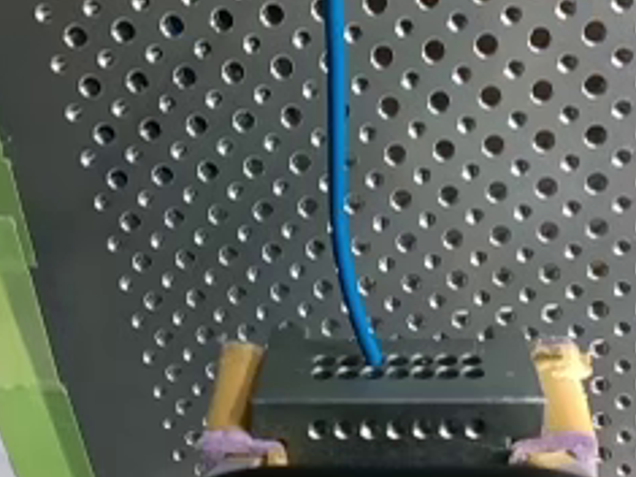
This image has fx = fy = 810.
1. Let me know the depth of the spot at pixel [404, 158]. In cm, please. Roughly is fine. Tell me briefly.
Roughly 34 cm.
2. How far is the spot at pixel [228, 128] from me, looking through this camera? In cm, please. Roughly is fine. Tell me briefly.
34 cm or so.
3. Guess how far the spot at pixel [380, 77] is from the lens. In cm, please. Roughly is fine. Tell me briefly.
32 cm.
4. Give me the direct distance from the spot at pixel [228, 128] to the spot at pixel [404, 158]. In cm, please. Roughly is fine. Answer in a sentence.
It's about 7 cm.
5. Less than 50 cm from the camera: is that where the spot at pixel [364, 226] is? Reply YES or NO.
YES.
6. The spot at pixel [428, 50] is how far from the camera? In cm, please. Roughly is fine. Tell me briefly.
Around 32 cm.
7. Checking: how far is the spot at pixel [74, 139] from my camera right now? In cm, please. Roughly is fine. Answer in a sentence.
The spot at pixel [74, 139] sits about 35 cm away.
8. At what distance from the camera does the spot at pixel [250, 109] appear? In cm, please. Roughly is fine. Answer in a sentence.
That's 33 cm.
